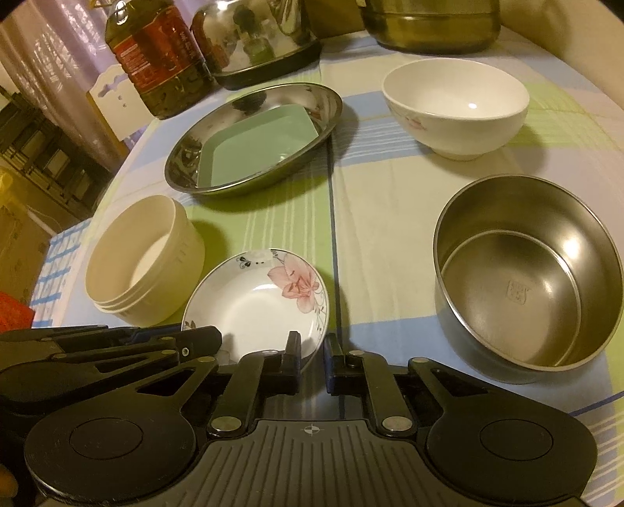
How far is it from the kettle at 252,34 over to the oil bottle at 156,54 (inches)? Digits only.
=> 7.4
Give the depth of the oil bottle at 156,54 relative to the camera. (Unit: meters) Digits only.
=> 0.371
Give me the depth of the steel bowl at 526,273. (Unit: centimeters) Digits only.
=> 15.0
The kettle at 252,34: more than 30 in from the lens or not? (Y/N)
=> N
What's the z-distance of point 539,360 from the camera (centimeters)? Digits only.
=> 12.4
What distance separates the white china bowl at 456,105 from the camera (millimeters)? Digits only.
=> 213
